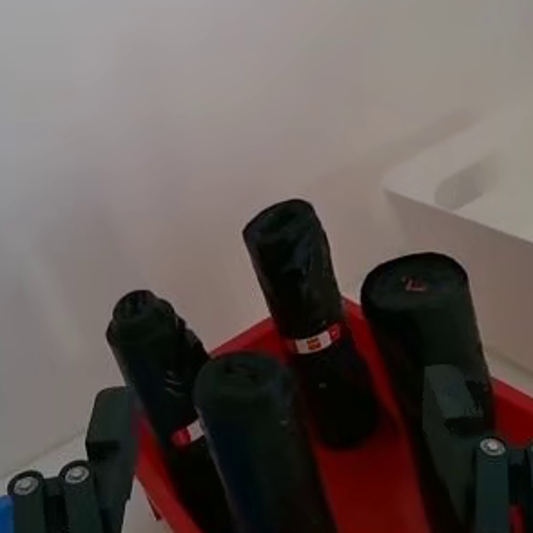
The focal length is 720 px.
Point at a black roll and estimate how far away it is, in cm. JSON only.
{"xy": [243, 392], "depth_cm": 27.1}
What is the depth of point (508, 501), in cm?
14.3
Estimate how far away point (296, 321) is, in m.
0.403
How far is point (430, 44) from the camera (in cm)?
62.4
